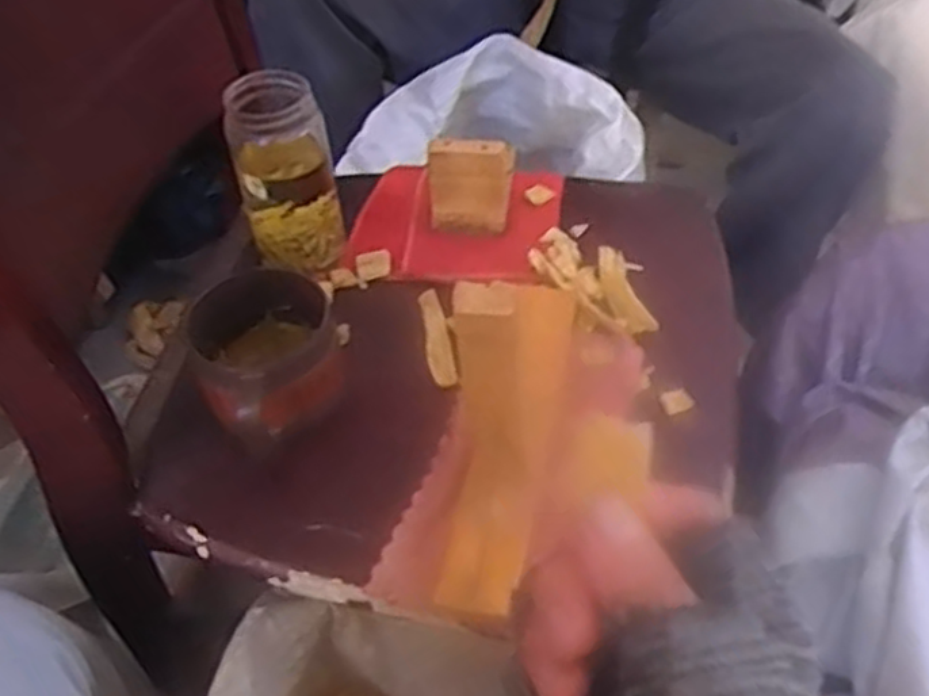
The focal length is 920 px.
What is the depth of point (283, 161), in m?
0.665
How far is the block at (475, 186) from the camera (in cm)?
74.3
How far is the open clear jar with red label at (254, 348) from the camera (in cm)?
62.6
